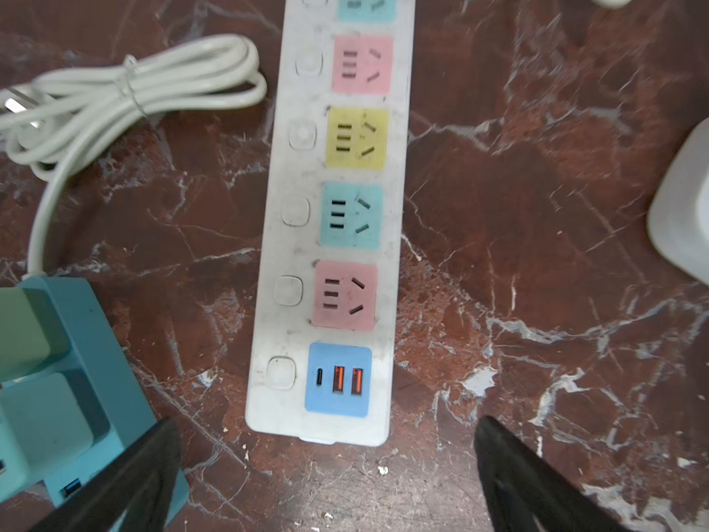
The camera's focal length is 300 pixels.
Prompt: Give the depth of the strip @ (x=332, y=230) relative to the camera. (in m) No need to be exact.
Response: 0.17

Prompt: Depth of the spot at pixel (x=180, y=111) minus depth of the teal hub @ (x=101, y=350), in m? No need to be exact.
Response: 0.03

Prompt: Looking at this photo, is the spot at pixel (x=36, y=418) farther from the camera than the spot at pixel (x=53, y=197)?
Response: No.

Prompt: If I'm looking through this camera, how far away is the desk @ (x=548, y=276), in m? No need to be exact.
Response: 0.20

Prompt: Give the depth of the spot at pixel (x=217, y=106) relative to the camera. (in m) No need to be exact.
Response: 0.19

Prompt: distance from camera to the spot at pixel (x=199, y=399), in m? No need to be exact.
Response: 0.19

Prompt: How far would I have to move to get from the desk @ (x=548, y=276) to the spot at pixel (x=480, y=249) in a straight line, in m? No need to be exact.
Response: 0.04

